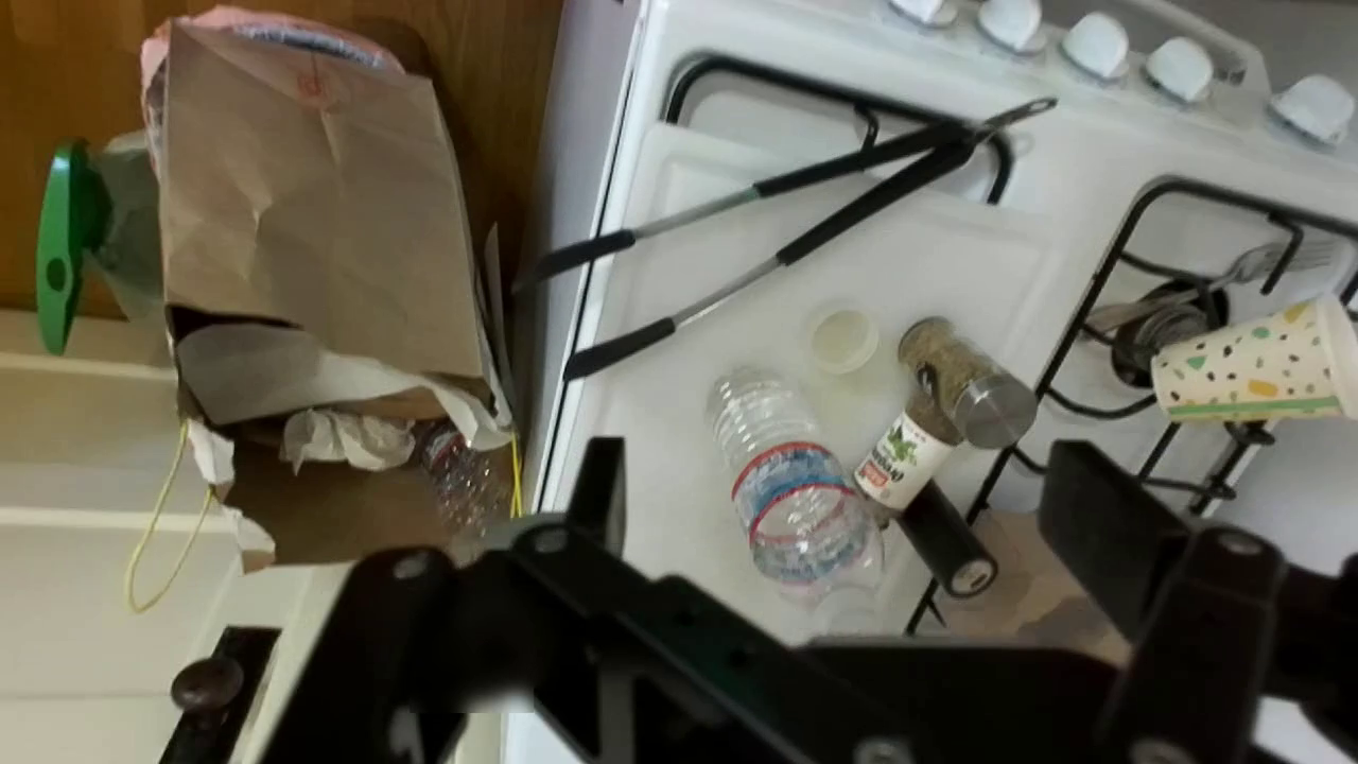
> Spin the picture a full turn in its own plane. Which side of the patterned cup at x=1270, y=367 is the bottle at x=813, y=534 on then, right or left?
left
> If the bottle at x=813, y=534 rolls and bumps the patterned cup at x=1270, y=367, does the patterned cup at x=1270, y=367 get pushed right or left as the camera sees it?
right
